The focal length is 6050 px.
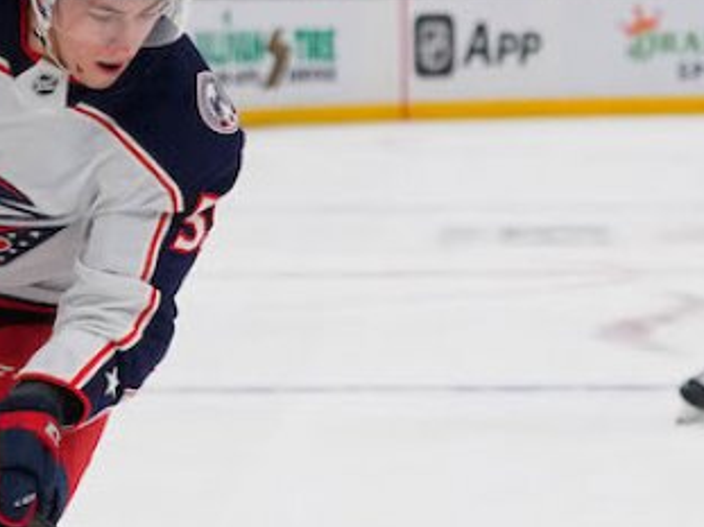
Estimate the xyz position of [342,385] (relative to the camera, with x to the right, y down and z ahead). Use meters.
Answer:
(-0.02, 0.26, 12.81)

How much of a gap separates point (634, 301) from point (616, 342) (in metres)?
1.58

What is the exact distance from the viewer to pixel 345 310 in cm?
1547

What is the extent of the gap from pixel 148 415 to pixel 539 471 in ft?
5.28

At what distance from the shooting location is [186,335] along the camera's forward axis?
47.7 ft

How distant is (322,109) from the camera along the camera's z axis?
100 feet

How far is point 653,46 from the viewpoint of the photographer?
3156 cm

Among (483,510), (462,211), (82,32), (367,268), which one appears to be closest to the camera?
(82,32)

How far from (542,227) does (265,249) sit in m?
1.47

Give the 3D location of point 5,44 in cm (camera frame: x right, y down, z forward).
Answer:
(-30, -19, 527)

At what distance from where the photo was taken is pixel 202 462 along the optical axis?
10.8 metres

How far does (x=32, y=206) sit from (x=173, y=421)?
636cm

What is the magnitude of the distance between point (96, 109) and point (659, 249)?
43.4 feet

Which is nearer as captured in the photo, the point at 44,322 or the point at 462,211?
the point at 44,322

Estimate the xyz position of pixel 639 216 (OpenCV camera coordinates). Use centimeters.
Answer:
(98, -16, 2069)

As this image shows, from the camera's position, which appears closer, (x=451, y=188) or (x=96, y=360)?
(x=96, y=360)

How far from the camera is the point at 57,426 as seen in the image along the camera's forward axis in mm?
5184

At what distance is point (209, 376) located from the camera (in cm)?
1315

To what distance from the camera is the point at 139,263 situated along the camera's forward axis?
535cm

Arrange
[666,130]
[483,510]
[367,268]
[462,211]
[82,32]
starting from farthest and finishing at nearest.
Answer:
[666,130]
[462,211]
[367,268]
[483,510]
[82,32]

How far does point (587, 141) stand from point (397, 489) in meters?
17.7

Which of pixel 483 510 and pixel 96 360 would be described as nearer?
pixel 96 360

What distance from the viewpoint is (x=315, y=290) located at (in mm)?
16403
